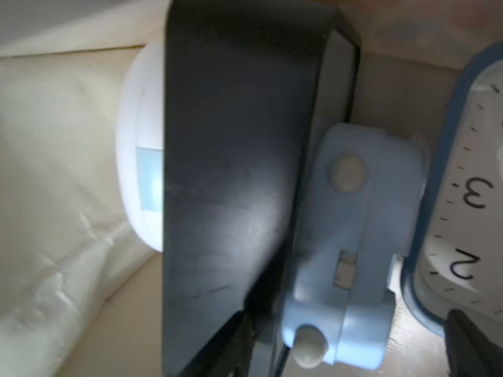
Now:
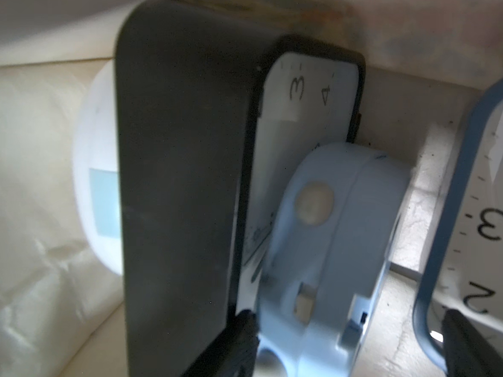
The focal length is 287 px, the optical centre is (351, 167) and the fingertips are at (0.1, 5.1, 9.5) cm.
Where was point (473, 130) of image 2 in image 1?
[456, 102]
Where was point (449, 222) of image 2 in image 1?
[434, 191]
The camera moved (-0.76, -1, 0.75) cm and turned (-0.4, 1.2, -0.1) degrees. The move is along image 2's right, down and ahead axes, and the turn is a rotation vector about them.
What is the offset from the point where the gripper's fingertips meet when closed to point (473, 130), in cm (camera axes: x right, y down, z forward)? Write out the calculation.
Match in image 1: (456, 102)
Lens distortion: small
With the camera's turn undone = (456, 102) rotated by (0.4, -1.2, 0.1) degrees = (450, 101)
Parallax in y = 101 - 130 = -29 px
Pixels from centre = 101 - 167 = -66 px
Depth = (focal length * move down - pixels from centre * move ahead) / parallax = (287 * (-1) - (-66) * 0.75) / (-29) = (-287 - (-49.5)) / (-29) = -237.5 / (-29) = 8.2 cm
Right of the camera = (x - centre x) * depth / focal length = (473 - 351) * 8.2 / 287 = 3.5 cm
Down from the camera = (y - centre y) * depth / focal length = (130 - 167) * 8.2 / 287 = -1.1 cm
From the fingertips = (right, down, depth) - fingertips = (3.5, -1.1, 8.2) - (0.1, 5.1, 9.5) = (3.4, -6.2, -1.3) cm
Between the fingers? no
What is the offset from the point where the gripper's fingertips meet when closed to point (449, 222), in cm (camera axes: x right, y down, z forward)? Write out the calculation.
Match in image 1: (434, 191)
Lens distortion: small
With the camera's turn undone = (434, 191) rotated by (0.4, -1.2, 0.1) degrees = (427, 189)
Parallax in y = 189 - 222 = -33 px
Pixels from centre = 189 - 167 = 22 px
Depth = (focal length * move down - pixels from centre * move ahead) / parallax = (287 * (-1) - 22 * 0.75) / (-33) = (-287 - 16.5) / (-33) = -303.5 / (-33) = 9.2 cm
Right of the camera = (x - centre x) * depth / focal length = (449 - 351) * 9.2 / 287 = 3.1 cm
Down from the camera = (y - centre y) * depth / focal length = (222 - 167) * 9.2 / 287 = 1.8 cm
From the fingertips = (right, down, depth) - fingertips = (3.1, 1.8, 9.2) - (0.1, 5.1, 9.5) = (3.0, -3.3, -0.3) cm
Between the fingers? no
